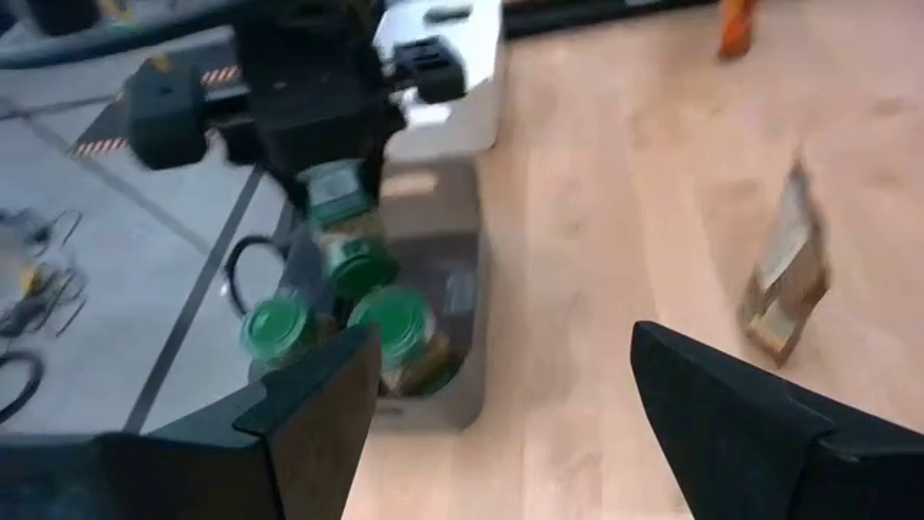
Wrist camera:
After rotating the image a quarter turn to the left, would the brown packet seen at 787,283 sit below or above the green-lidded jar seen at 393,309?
above

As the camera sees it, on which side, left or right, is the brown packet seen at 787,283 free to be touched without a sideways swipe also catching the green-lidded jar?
right

